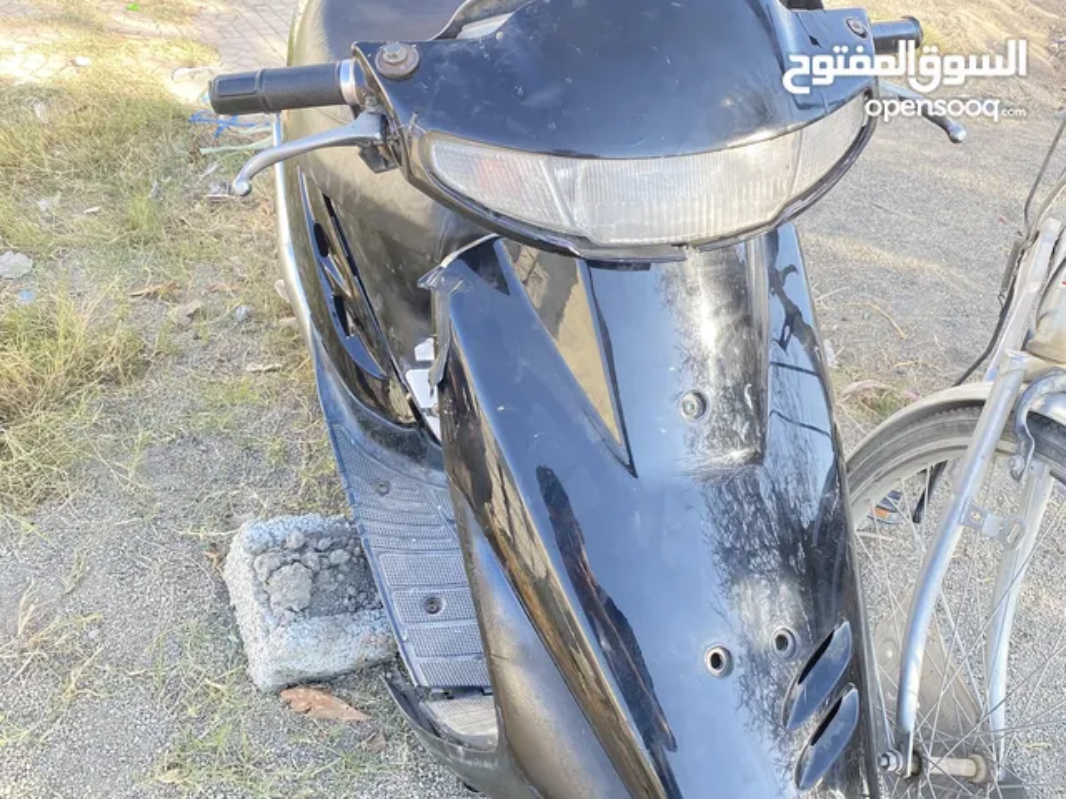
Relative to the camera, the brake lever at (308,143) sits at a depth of 110 centimeters.
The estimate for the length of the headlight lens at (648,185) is 30 centimeters.
